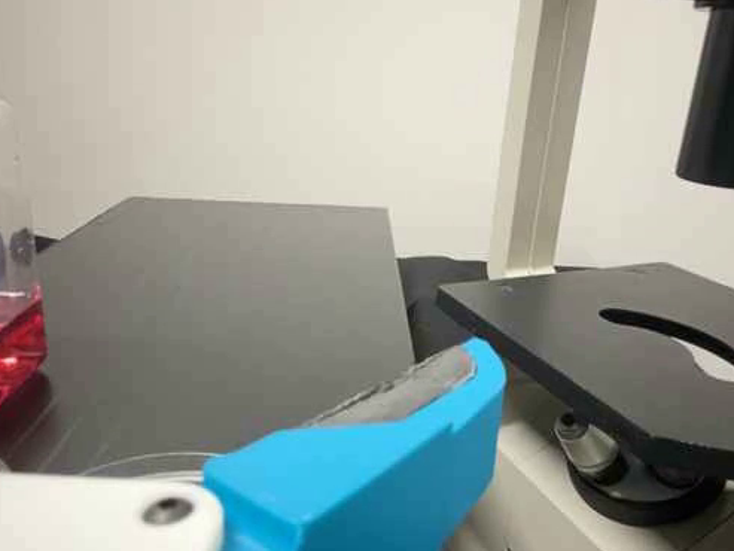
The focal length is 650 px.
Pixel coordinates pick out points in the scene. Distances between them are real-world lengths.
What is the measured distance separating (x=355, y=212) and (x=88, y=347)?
354 millimetres

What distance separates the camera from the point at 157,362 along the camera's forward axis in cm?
33.4

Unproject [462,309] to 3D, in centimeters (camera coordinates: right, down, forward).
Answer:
(5.2, 1.8, 35.3)

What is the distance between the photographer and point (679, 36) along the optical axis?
1.00 metres

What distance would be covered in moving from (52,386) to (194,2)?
2.730 ft

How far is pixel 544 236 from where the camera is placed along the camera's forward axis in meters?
0.44

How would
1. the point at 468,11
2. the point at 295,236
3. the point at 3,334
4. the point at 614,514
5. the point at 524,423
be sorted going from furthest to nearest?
the point at 468,11
the point at 295,236
the point at 524,423
the point at 614,514
the point at 3,334

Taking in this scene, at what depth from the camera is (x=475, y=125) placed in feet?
3.58

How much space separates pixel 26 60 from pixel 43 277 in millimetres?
716

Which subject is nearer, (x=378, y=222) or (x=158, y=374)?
(x=158, y=374)

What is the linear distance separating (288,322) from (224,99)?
744 millimetres

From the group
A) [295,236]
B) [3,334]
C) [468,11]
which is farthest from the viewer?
[468,11]

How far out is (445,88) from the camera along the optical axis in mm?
1066

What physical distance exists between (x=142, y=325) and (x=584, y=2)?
0.32 meters

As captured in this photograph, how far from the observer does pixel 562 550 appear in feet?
1.12

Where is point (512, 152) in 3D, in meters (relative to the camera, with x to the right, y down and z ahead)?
(0.095, -0.080, 0.418)

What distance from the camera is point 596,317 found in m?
0.34

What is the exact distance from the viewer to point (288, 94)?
1.05 m

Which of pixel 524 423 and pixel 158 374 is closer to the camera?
pixel 158 374

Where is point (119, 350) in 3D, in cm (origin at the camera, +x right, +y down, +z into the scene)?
(-12.7, 3.9, 34.5)

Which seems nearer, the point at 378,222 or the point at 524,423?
the point at 524,423

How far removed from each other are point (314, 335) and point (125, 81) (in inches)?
31.76

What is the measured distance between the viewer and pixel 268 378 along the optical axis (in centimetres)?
32.0
